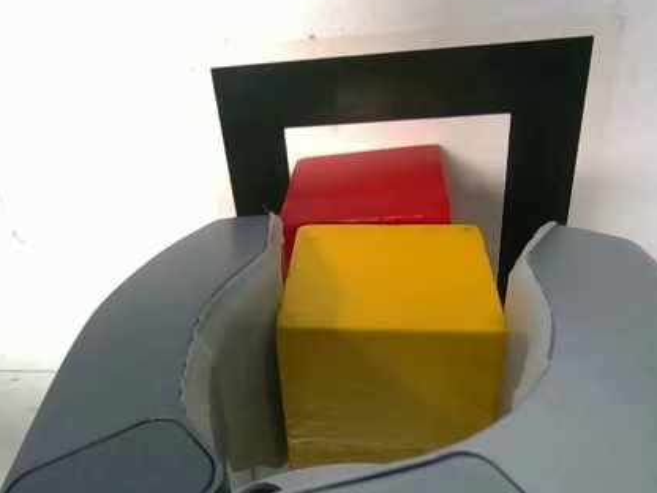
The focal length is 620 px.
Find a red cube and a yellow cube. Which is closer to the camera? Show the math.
Red cube: at (390, 187), depth ≈ 15.1 cm
Yellow cube: at (390, 324), depth ≈ 10.5 cm
Comparison: 10.5 < 15.1
Answer: yellow cube
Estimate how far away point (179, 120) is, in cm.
17.6
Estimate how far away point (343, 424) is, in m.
0.12
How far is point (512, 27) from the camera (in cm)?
15.1
